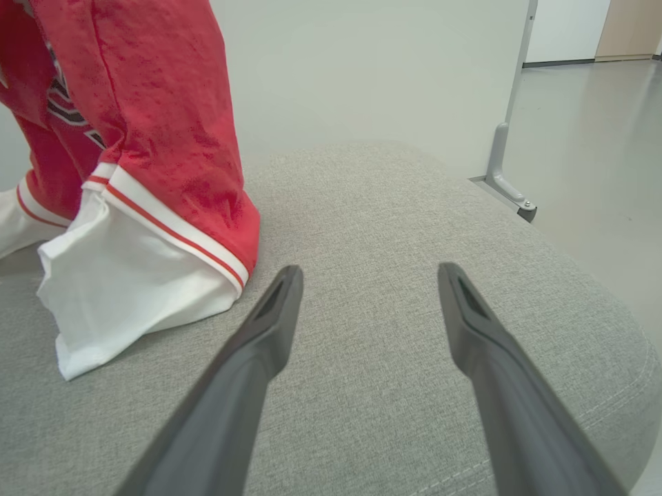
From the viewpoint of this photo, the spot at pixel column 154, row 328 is 9.2 in away.
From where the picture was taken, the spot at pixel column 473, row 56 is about 32.1 in away.
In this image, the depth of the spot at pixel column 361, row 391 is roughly 8.0 in.
